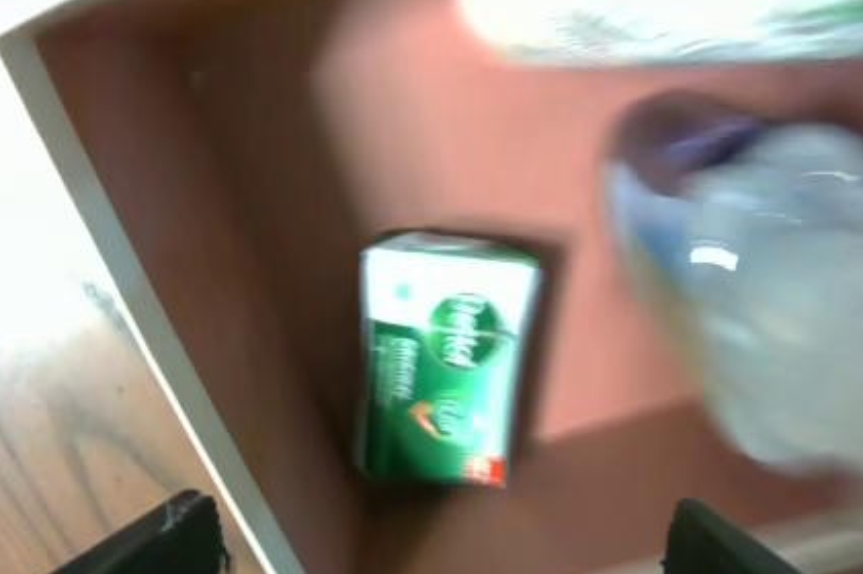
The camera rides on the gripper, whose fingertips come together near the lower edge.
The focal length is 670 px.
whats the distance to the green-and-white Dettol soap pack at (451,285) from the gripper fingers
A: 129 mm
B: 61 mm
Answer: A
